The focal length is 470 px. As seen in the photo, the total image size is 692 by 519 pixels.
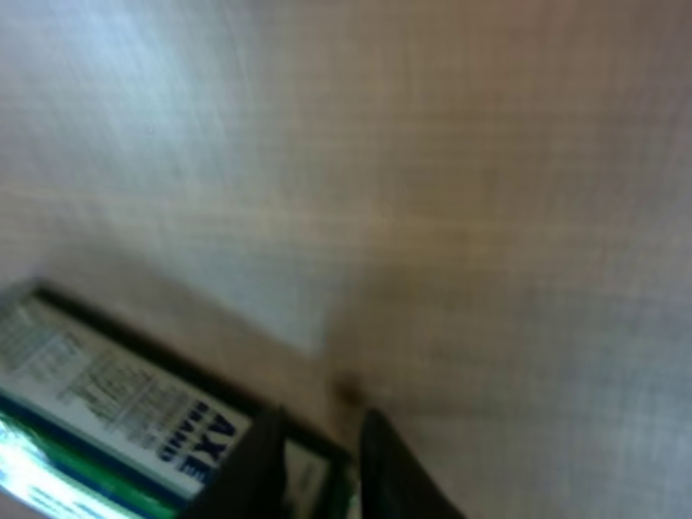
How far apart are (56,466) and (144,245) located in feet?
0.155

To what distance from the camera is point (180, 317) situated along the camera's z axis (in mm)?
108

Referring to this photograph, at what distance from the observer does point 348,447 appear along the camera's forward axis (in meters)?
0.110

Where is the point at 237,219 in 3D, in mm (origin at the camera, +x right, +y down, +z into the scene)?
(-23, -8, 97)

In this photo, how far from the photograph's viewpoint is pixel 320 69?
0.084 m

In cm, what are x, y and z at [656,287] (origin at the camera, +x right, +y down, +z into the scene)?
(5.5, 0.5, 8.5)

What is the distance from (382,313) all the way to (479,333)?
0.064ft

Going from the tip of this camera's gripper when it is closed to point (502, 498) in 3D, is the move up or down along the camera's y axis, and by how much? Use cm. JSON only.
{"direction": "down", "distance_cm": 1.9}

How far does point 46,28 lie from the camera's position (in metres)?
0.091

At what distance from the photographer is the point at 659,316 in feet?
0.283

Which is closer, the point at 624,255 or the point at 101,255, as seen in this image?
the point at 624,255

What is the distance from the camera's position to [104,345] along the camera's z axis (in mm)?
105

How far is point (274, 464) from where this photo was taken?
0.261 feet

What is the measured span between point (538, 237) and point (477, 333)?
0.022 metres

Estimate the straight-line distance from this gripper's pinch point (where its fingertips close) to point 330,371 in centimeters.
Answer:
1.4

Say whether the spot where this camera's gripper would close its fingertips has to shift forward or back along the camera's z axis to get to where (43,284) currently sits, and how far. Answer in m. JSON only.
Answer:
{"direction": "forward", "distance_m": 0.019}

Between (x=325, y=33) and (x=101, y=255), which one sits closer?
(x=325, y=33)

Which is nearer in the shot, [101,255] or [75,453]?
[75,453]

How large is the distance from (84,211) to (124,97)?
0.029 metres

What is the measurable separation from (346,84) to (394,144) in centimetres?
1.4

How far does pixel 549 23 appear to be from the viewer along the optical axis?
0.245 feet

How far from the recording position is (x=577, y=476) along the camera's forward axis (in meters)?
0.101

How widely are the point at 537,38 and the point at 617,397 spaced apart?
2.68 inches

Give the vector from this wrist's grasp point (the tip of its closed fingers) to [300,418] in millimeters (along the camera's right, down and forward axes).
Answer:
(-6, 3, 16)

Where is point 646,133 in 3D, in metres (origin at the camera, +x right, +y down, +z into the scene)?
(0.048, -0.020, 0.077)
